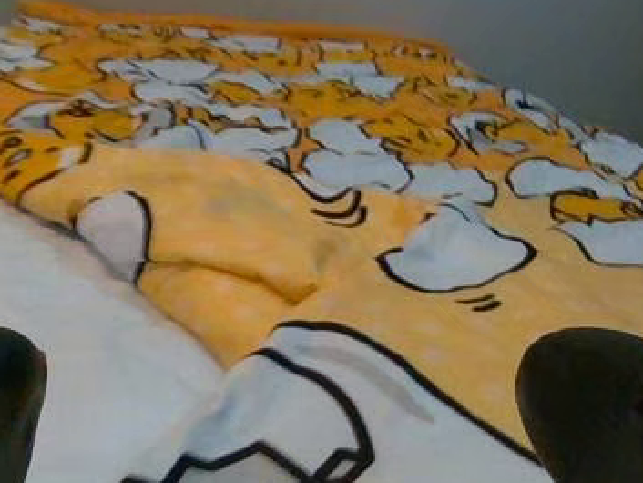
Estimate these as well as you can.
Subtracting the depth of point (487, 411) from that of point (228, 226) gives fifteen centimetres.
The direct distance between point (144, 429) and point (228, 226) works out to sixteen centimetres.
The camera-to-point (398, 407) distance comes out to thirty-two centimetres.
